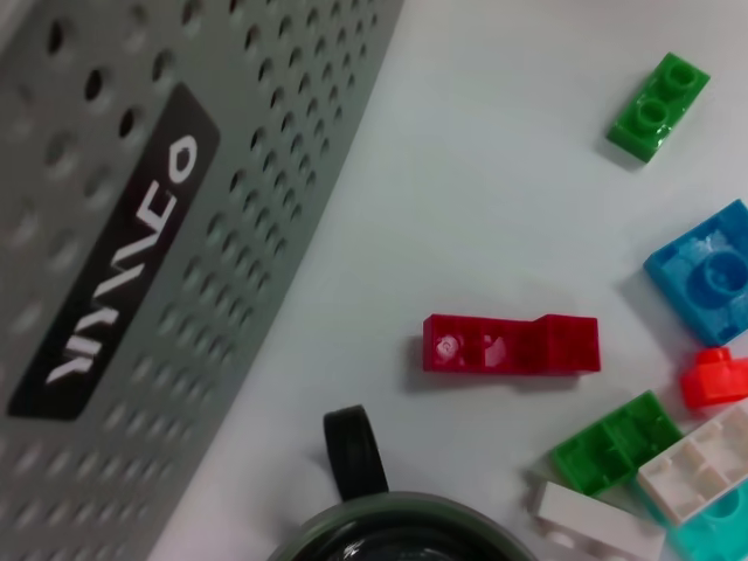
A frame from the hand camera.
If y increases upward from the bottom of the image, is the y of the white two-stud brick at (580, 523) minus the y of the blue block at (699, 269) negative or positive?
Negative
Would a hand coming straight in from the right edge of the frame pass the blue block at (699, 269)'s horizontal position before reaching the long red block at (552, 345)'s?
Yes
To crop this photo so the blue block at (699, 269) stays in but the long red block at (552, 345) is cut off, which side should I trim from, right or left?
Left
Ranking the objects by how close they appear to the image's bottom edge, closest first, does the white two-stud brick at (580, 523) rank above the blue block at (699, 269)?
Yes
